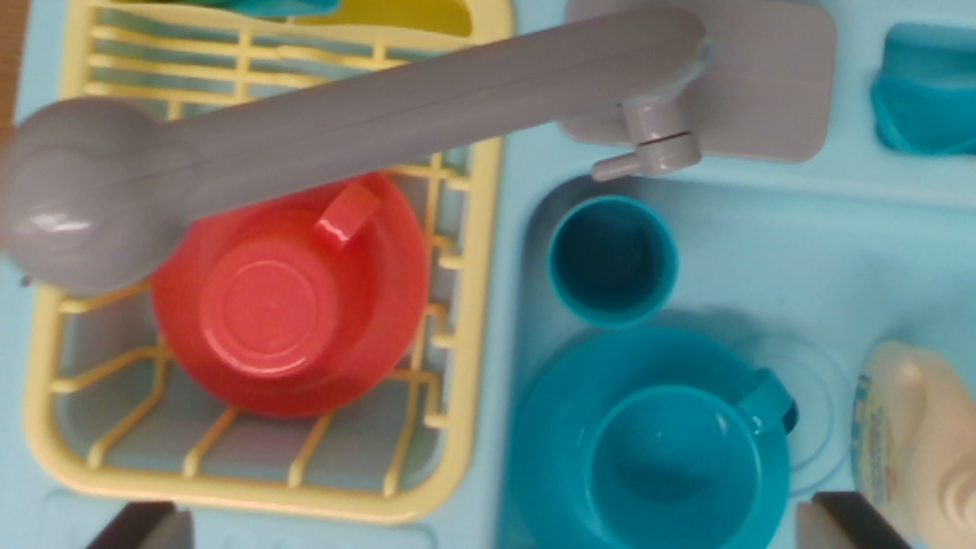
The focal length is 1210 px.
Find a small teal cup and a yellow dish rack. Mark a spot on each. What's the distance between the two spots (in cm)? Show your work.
Small teal cup: pixel (613, 252), depth ≈ 43.4 cm
Yellow dish rack: pixel (120, 425), depth ≈ 40.3 cm
Difference across the image ≈ 17.4 cm
Depth difference = 43.4 - 40.3 = 3.1 cm
Total distance = √(difference across the image² + depth difference²) = √(17.4² + 3.1²) = 17.7 cm
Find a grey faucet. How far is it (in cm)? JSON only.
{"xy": [102, 183], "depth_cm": 19.2}
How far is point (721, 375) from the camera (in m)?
0.425
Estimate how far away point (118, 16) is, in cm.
39.6
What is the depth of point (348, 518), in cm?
37.7
